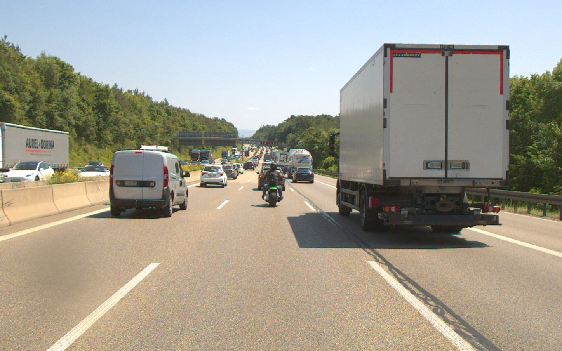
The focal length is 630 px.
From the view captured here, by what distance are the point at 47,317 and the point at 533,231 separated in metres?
12.7

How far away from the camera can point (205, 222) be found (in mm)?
17070

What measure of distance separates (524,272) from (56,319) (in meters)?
6.66

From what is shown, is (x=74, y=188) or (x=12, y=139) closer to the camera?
(x=74, y=188)

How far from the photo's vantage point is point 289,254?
11.0 metres

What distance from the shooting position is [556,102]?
119ft

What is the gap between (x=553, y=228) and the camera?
1673 centimetres

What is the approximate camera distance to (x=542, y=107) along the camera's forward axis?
1442 inches

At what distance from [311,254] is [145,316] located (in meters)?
5.01

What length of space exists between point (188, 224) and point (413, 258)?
7.31 meters

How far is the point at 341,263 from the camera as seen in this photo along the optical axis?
10238 mm

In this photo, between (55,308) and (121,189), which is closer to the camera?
(55,308)

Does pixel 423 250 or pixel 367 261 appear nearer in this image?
pixel 367 261

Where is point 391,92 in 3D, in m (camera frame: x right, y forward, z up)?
(2.15, 12.17, 1.55)

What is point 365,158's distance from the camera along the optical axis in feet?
50.0

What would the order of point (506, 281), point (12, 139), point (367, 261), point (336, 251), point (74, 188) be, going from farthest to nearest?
point (12, 139)
point (74, 188)
point (336, 251)
point (367, 261)
point (506, 281)

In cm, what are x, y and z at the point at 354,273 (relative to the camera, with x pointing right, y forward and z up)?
(108, 921, -136)

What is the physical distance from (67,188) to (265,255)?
11.4 m

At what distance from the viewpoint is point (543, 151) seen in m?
34.6

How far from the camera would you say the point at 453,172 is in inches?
482

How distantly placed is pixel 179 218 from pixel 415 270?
32.6ft

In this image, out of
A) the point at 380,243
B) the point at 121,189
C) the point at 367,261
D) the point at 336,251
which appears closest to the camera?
the point at 367,261

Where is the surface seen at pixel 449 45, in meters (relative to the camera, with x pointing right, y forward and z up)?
(3.32, 12.24, 2.43)
